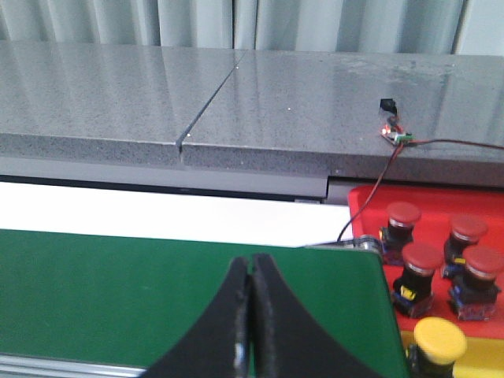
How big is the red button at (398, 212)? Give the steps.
Actual span ~ 3.6 cm
Opposite edges: (387, 212), (420, 212)
Span in the image = 420 - 387 = 33 px
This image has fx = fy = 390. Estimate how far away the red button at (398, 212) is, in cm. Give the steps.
Distance = focal length * actual span / span in the image = 390 * 3.6 / 33 = 42.5 cm
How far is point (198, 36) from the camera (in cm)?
115.1
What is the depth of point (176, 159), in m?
0.586
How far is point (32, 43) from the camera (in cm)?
117.5
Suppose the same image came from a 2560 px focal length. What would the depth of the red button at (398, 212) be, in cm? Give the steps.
Distance = focal length * actual span / span in the image = 2560 * 3.6 / 33 = 279.3 cm
